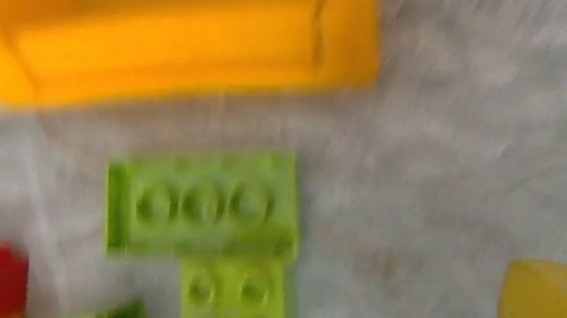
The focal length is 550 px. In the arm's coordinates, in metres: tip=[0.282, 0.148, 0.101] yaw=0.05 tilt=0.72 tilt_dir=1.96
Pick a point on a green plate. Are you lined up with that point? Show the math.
Green plate: pixel (201, 207)
Going straight down, the gripper lands at: (321, 253)
Offset right in the picture ≈ -0.036 m
Offset up in the picture ≈ 0.016 m
Picture right, in the arm's axes = (cos(yaw), sin(yaw)) = (cos(0.05), sin(0.05)) = (0.999, 0.050)
Picture up, in the arm's axes = (-sin(yaw), cos(yaw)) = (-0.050, 0.999)
Move = offset right * picture right + offset up * picture up = -0.036 * (0.999, 0.050) + 0.016 * (-0.050, 0.999) = (-0.037, 0.014) m
New position = tip + move = (0.282, 0.148) + (-0.037, 0.014) = (0.245, 0.162) m
Distance to move = sqrt((-0.037)^2 + 0.014^2) = 0.040 m
Lined up (within 0.02 m)? 0.040 >= 0.02, so no
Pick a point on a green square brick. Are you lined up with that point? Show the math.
Green square brick: pixel (235, 315)
Going straight down, the gripper lands at: (321, 253)
Offset right in the picture ≈ -0.022 m
Offset up in the picture ≈ -0.016 m
Picture right, in the arm's axes = (cos(yaw), sin(yaw)) = (cos(0.05), sin(0.05)) = (0.999, 0.050)
Picture up, in the arm's axes = (-sin(yaw), cos(yaw)) = (-0.050, 0.999)
Move = offset right * picture right + offset up * picture up = -0.022 * (0.999, 0.050) + (-0.016) * (-0.050, 0.999) = (-0.021, -0.017) m
New position = tip + move = (0.282, 0.148) + (-0.021, -0.017) = (0.261, 0.131) m
Distance to move = sqrt((-0.021)^2 + (-0.017)^2) = 0.027 m
Lined up (within 0.02 m)? 0.027 >= 0.02, so no
